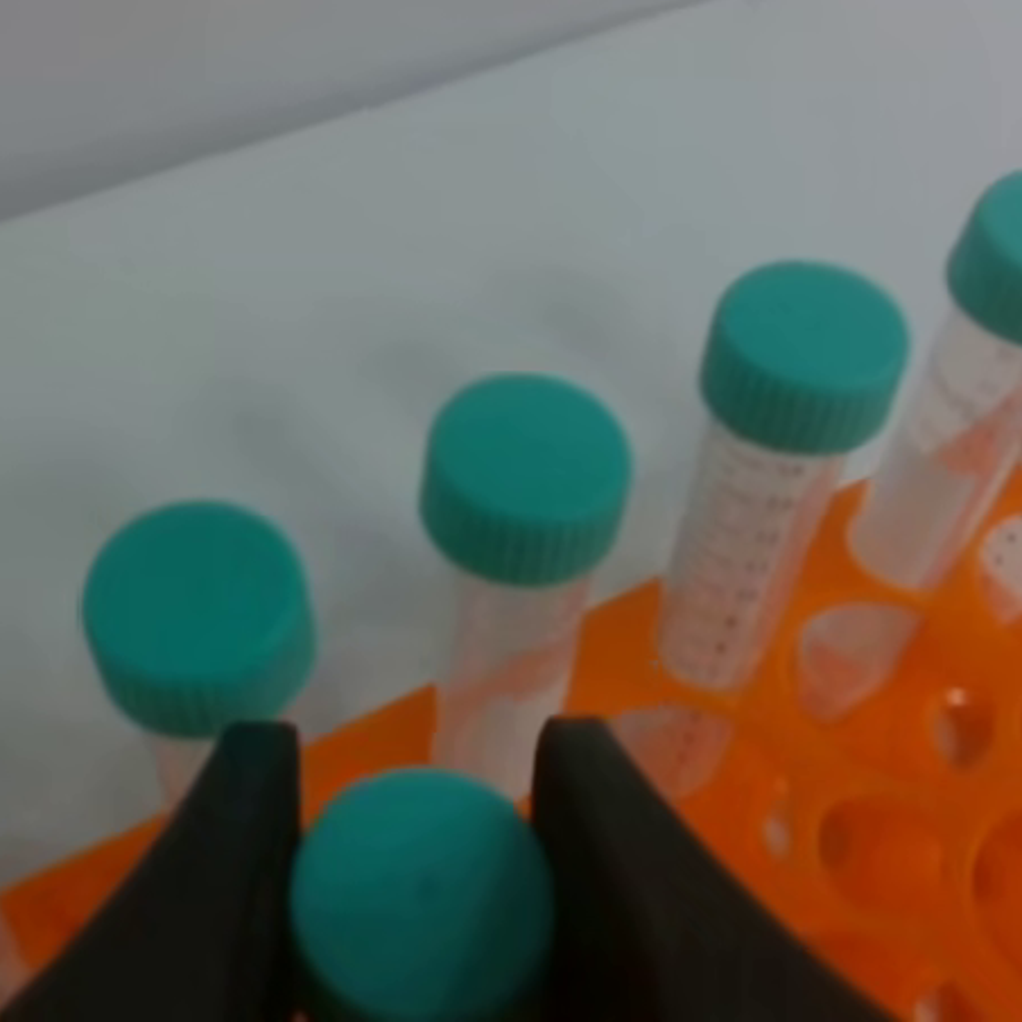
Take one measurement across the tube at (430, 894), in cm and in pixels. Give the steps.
True size ≈ 1.9 cm
Edges: (290, 894), (550, 894)
Size in the image = 550 − 290 = 260 px
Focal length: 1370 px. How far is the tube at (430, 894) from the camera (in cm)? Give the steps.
Depth = focal length × true size ÷ size in the image = 1370 × 1.9 ÷ 260 = 10.0 cm
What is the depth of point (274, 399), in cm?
31.6
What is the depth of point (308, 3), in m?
0.348
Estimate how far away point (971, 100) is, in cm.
38.4
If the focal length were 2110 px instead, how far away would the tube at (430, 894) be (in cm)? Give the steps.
Depth = focal length × true size ÷ size in the image = 2110 × 1.9 ÷ 260 = 15.4 cm
